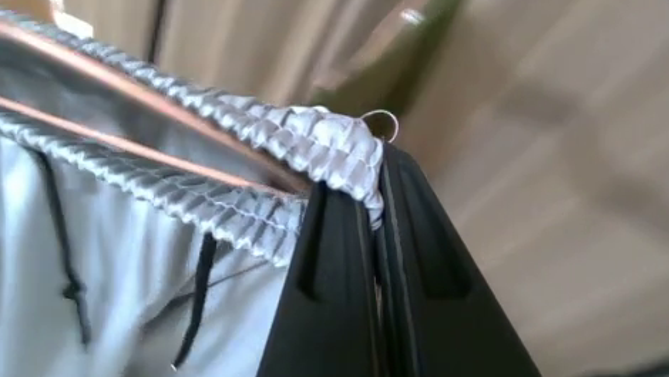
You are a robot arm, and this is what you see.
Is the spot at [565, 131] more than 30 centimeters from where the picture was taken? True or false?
True.
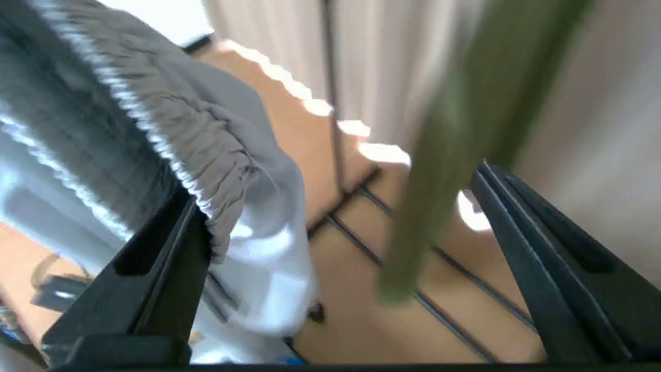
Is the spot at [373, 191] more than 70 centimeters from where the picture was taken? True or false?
True.
